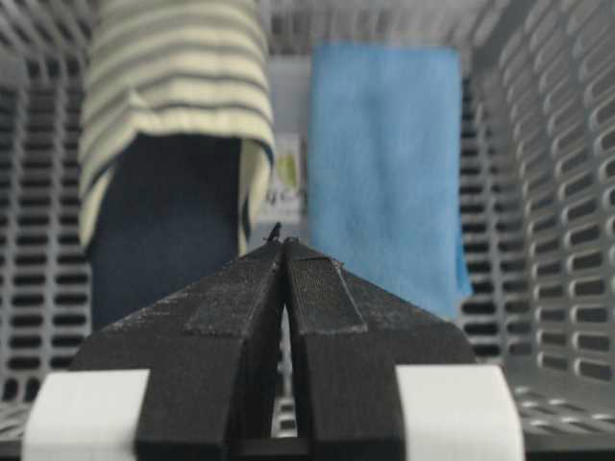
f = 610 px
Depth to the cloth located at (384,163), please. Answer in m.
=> 0.341 meters.
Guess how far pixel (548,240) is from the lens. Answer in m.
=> 0.414 meters.
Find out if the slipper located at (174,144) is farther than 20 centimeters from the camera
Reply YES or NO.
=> YES.
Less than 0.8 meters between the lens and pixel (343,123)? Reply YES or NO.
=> YES.
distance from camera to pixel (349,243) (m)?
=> 0.326 meters.
